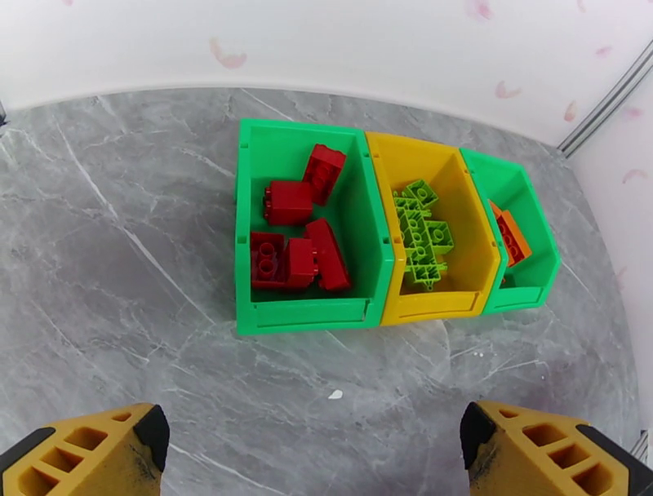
Question: The surface at (149, 169) and the surface at (153, 359): which of them is farther from the lens?
Answer: surface at (149, 169)

Question: From the camera, how far is the surface at (122, 133) (centimetres)?
Answer: 34.0

Question: Looking at this photo, what's the depth of the surface at (266, 385) (centimetres)?
Answer: 27.6

Question: Tell me how far it is between the surface at (122, 133) and the surface at (90, 198). (Unit: centimetres)
Answer: 9.7

